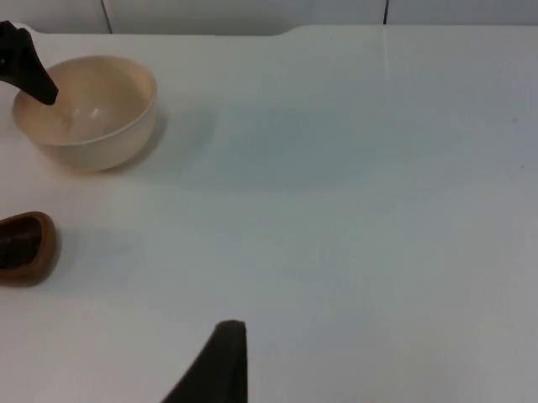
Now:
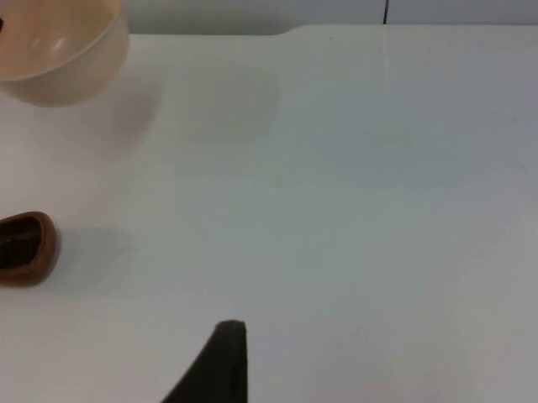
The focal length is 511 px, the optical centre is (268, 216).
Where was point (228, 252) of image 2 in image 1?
[227, 252]
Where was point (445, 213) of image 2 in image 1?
[444, 214]
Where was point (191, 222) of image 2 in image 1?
[191, 222]
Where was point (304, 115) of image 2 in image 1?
[304, 115]
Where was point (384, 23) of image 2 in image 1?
[384, 23]
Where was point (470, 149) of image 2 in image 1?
[470, 149]
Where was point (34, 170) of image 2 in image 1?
[35, 170]
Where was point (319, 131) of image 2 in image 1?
[319, 131]
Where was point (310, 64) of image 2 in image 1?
[310, 64]
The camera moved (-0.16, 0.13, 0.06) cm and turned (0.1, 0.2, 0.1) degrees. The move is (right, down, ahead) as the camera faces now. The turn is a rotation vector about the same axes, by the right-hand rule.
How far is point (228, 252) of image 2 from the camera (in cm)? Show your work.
Same point in image 1: (227, 252)
Lens distortion: small
Corrected for the turn = (227, 252) rotated by (-0.1, -0.2, -0.1) degrees = (225, 253)
Parallax in x = 225 - 228 = -3 px, too small to triangulate
Depth by eye ≈ 47.8 cm
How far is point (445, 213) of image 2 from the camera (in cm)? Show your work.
Same point in image 1: (444, 214)
Lens distortion: small
Corrected for the turn = (444, 214) rotated by (-0.1, -0.2, -0.1) degrees = (442, 215)
Parallax in x = 442 - 445 = -3 px, too small to triangulate
Depth by eye ≈ 49.6 cm
